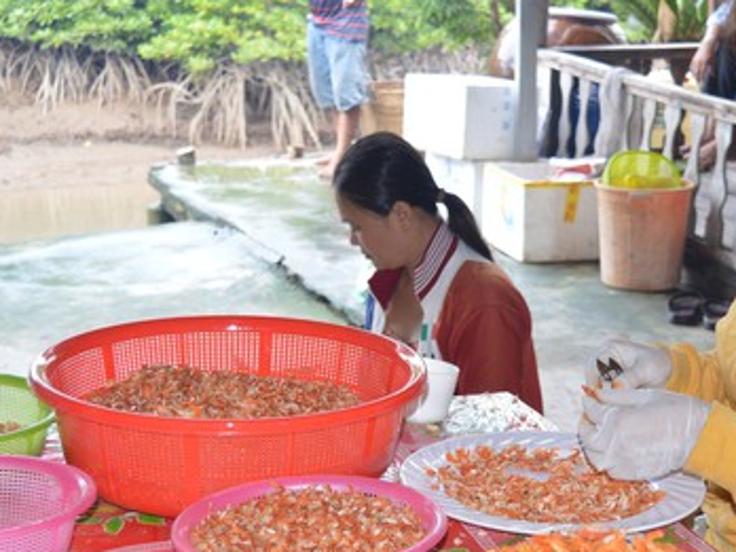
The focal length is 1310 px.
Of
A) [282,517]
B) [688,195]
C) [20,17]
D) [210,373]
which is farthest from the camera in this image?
[20,17]

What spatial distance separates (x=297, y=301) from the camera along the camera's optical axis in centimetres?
678

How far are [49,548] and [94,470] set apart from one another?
208mm

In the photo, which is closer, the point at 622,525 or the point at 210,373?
the point at 622,525

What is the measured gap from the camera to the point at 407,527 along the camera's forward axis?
5.47 feet

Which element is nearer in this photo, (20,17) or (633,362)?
(633,362)

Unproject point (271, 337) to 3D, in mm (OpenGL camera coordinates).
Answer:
(-170, -109, -2336)

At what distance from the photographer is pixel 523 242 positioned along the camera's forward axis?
22.8 ft

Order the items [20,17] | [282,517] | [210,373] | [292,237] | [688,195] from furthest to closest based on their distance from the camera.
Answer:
1. [20,17]
2. [292,237]
3. [688,195]
4. [210,373]
5. [282,517]

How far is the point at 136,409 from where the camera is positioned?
1961 mm

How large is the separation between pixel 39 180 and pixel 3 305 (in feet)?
27.3

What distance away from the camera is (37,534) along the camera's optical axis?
1641mm

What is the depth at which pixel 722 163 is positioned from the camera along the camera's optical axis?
6.44 metres

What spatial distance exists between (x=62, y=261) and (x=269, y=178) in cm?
283

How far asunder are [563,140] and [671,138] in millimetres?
1297

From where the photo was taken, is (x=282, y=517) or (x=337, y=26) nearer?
(x=282, y=517)

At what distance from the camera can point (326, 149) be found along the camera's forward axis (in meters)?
15.3

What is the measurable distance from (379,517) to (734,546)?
71 cm

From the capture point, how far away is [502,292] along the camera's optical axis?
301 centimetres

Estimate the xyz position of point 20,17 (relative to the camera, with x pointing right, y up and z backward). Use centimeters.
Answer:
(-388, 288, -1495)

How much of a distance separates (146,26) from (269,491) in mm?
14112

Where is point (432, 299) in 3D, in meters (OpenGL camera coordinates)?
(0.16, -0.06, -3.14)

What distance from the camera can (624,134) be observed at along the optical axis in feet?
24.1
